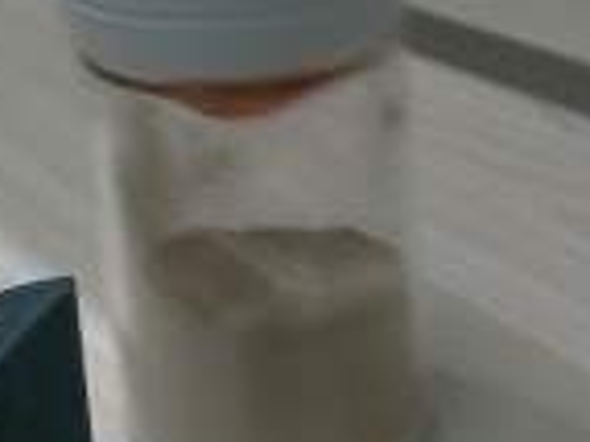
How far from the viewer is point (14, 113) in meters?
0.365

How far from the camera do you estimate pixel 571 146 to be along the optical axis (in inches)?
12.59

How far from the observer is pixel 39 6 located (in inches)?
18.15

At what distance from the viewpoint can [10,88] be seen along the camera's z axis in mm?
384

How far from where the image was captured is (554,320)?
241 mm

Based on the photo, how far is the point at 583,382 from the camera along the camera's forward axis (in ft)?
0.733

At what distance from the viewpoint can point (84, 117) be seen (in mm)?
360

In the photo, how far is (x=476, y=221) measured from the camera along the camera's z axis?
0.932 feet

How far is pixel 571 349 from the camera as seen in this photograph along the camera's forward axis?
0.231 m
